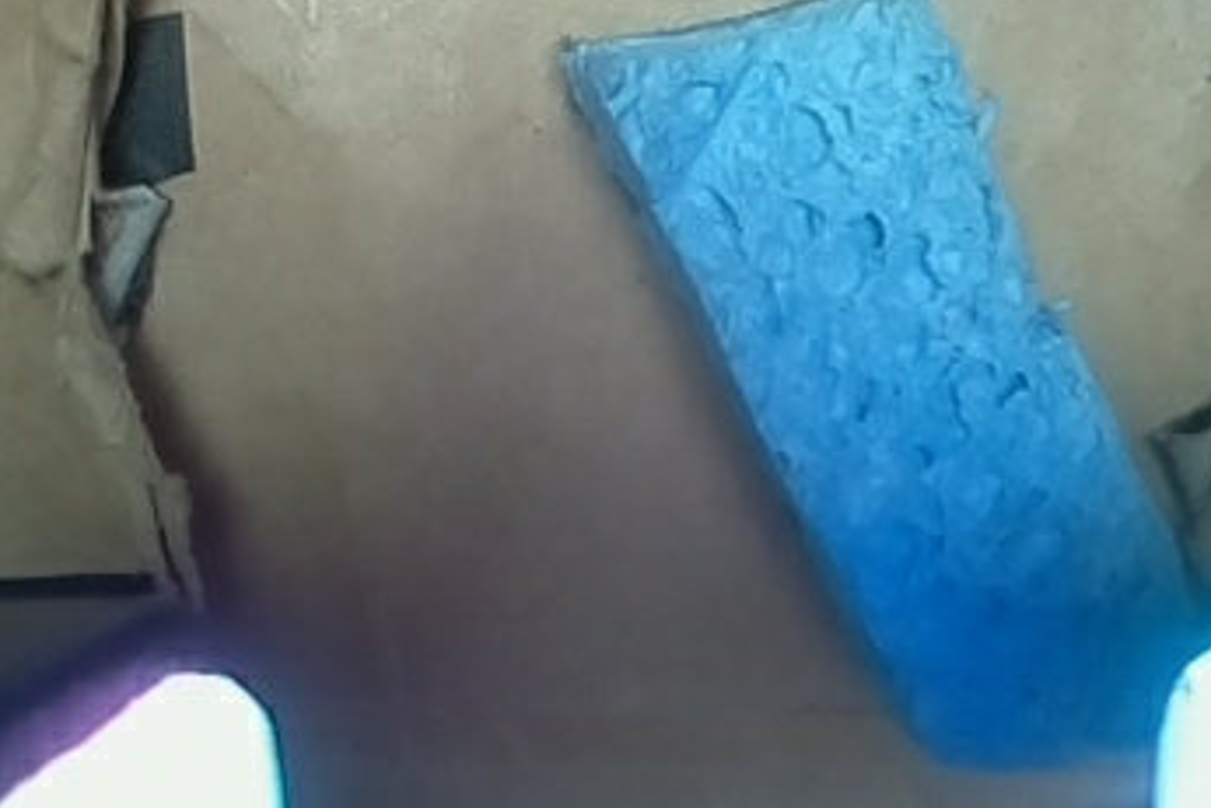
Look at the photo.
Depth to the rectangular light-blue sponge, please. Give it in centimetres.
Around 8.5 cm

Before the grasp: does the rectangular light-blue sponge fit within a 1 cm grip aperture? Yes or no?
No

What does the rectangular light-blue sponge measure lengthwise (centimetres)?
Around 6.4 cm

